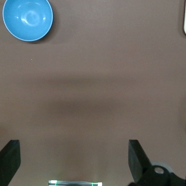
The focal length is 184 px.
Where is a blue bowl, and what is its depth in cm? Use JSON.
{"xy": [27, 14], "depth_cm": 53.3}
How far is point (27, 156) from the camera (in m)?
0.639
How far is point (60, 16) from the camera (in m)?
0.543
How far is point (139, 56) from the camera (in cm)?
56.9
